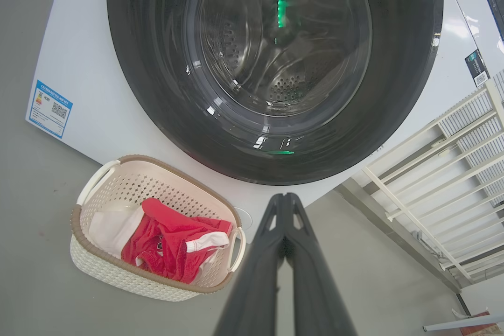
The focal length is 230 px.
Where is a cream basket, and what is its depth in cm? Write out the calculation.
Pixel: (136, 178)
Endpoints: (133, 292), (183, 173)
Size in pixels = √((183 - 133)² + (292 - 173)²) = 129 px
True size ≈ 25.2 cm
Distance from the camera = focal length × true size / size in pixels = 230 × 25.2 / 129 = 44.9 cm
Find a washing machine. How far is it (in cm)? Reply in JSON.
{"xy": [260, 91], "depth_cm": 46.0}
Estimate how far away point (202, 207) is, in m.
0.565
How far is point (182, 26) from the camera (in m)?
0.359
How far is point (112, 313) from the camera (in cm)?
38.8
